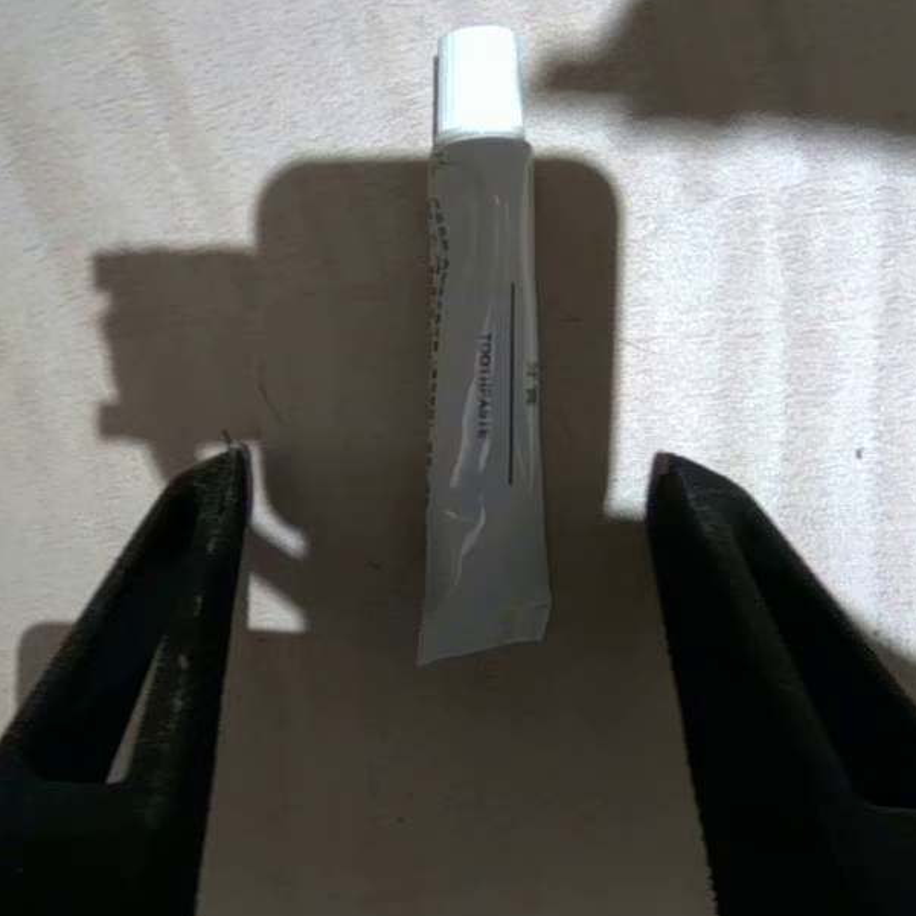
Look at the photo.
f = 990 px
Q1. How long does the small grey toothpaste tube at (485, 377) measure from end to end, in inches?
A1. around 3.0 in

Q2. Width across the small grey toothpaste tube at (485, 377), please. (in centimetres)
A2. around 1.3 cm

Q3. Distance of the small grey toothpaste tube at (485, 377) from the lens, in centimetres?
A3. around 12.1 cm

